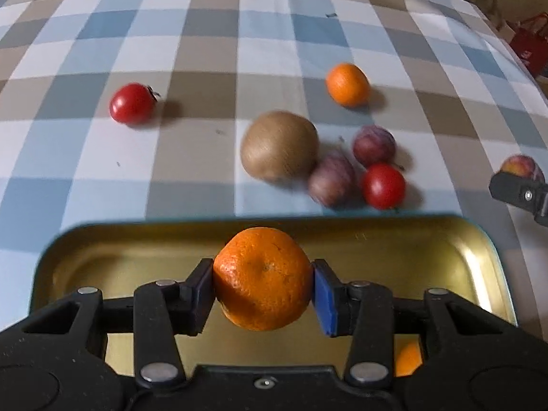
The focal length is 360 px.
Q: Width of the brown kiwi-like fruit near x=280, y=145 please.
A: 5 centimetres
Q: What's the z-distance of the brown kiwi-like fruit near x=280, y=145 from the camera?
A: 24 centimetres
